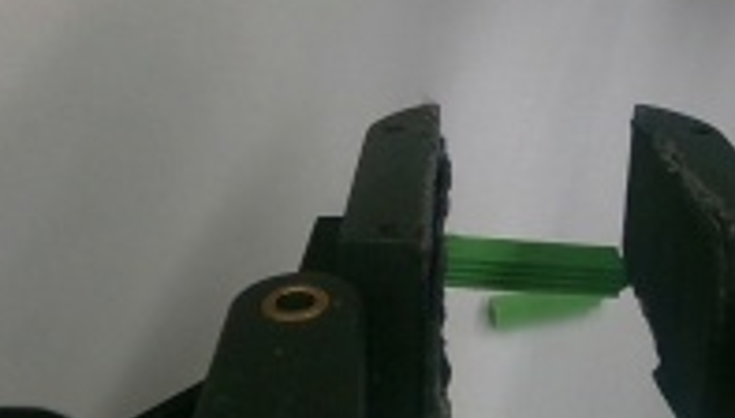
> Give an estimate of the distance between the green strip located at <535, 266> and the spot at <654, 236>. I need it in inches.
Estimated: 0.5 inches.
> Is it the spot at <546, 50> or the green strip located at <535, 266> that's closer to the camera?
The green strip located at <535, 266>, it seems.
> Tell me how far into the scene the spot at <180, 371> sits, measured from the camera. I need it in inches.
It's roughly 6.8 inches from the lens.
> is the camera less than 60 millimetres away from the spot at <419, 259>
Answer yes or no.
No.
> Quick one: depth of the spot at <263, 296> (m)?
0.074 metres, roughly.
